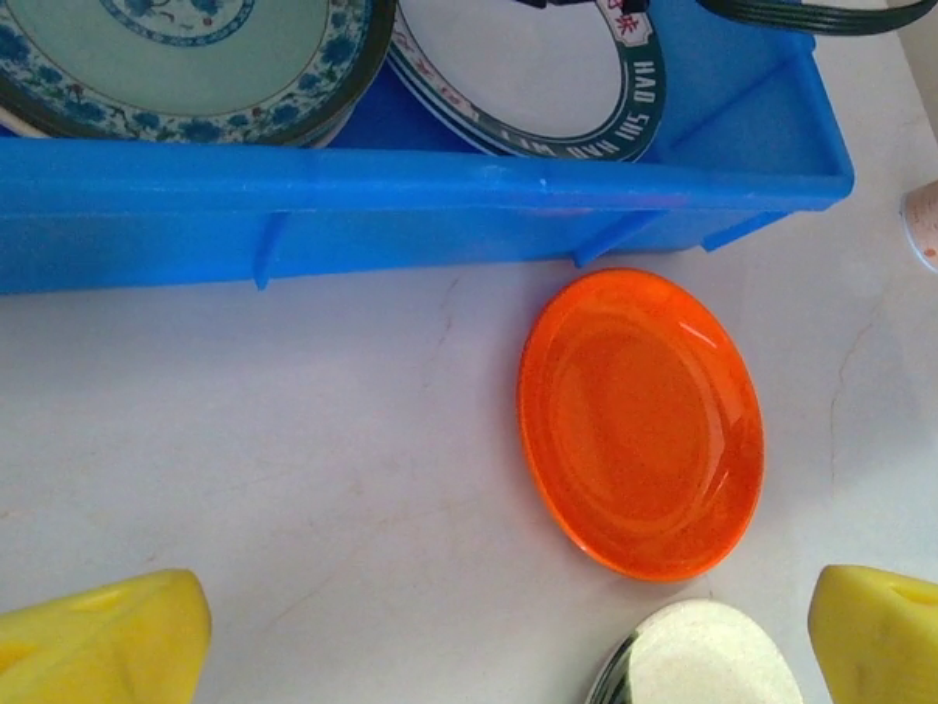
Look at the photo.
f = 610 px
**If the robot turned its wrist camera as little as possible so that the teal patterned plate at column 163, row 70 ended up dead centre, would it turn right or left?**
left

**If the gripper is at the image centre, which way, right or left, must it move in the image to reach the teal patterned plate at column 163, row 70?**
left

